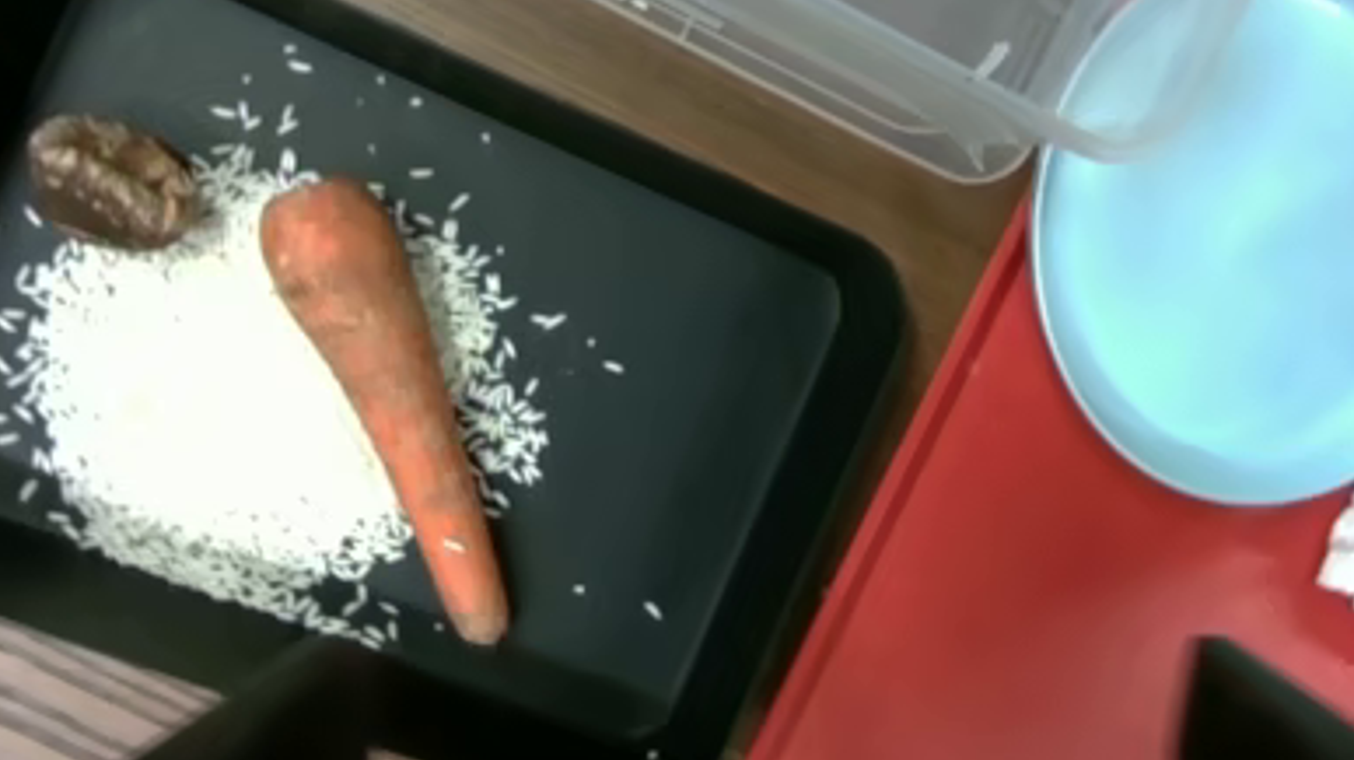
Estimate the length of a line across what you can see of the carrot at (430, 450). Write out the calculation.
True size ~ 13.6 cm
Edges: (298, 185), (506, 602)
Apparent size = sqrt((506 - 298)**2 + (602 - 185)**2) = 466 px
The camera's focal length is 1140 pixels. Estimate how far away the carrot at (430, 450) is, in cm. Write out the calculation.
Depth = focal length * true size / apparent size = 1140 * 13.6 / 466 = 33.3 cm
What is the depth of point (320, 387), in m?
0.340
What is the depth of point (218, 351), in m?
0.334
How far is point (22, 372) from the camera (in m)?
0.325
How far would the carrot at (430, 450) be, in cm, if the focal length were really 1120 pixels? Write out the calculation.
Depth = focal length * true size / apparent size = 1120 * 13.6 / 466 = 32.7 cm
